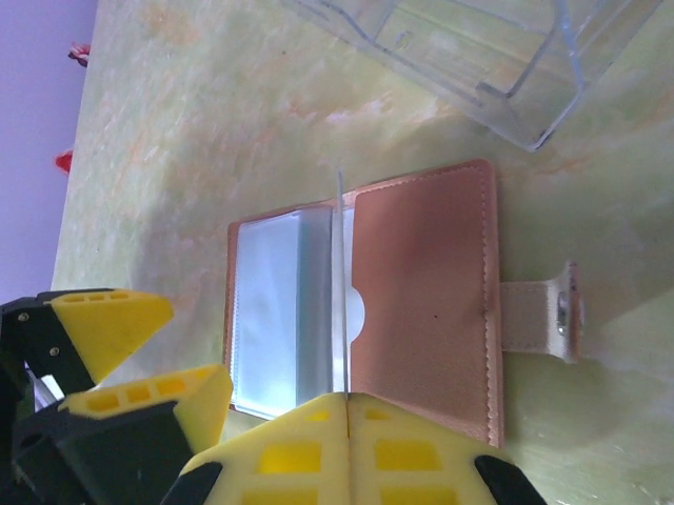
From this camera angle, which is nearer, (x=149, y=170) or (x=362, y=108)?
(x=362, y=108)

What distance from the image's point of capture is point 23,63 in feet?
1.972

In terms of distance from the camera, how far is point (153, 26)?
40.7 cm

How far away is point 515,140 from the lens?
13.7 cm

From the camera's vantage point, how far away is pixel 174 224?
12.30 inches

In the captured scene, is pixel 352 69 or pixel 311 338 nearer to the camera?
pixel 311 338

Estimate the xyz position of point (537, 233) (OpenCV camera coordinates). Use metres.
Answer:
(0.062, -0.006, 0.128)

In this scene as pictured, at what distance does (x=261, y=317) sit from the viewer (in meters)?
0.205

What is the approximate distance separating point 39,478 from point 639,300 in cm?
18.5

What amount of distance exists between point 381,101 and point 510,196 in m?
0.076

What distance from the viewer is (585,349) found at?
115 mm

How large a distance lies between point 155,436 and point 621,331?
152 mm

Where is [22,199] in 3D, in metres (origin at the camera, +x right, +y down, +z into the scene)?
(-0.473, -0.080, 0.604)

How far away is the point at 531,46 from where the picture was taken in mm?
137

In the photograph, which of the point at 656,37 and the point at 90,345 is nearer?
the point at 656,37

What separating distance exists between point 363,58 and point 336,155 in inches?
1.86

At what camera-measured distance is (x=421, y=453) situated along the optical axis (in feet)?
0.231
